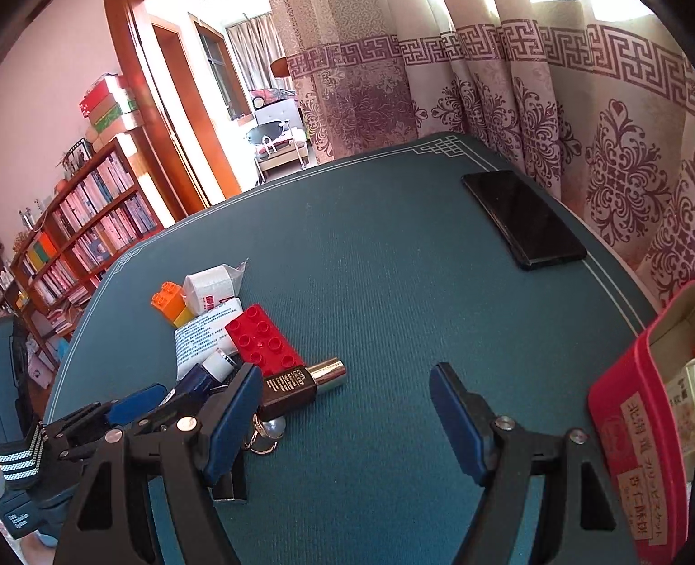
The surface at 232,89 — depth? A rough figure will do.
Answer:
Looks like 317 cm.
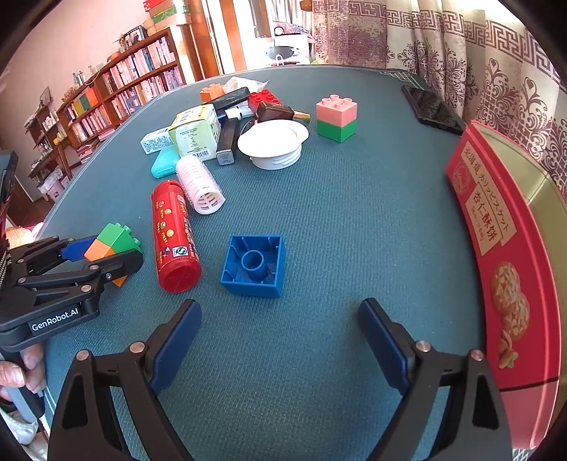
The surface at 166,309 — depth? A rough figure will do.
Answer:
Looks like 13 cm.
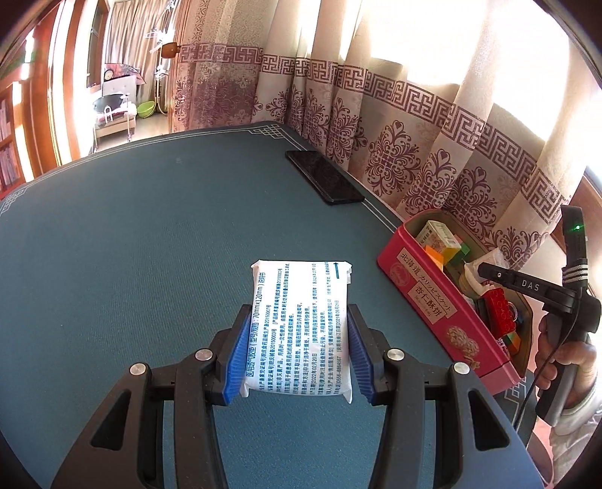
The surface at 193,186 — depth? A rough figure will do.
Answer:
Looks like 30 cm.
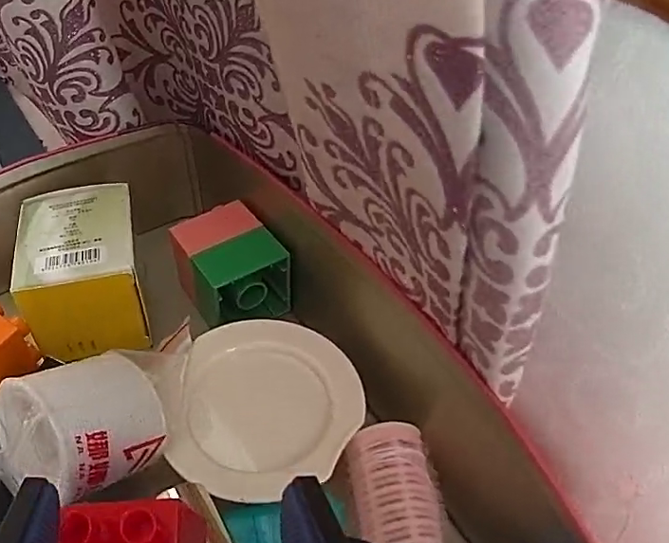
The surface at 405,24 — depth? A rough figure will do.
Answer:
Looks like 9 cm.
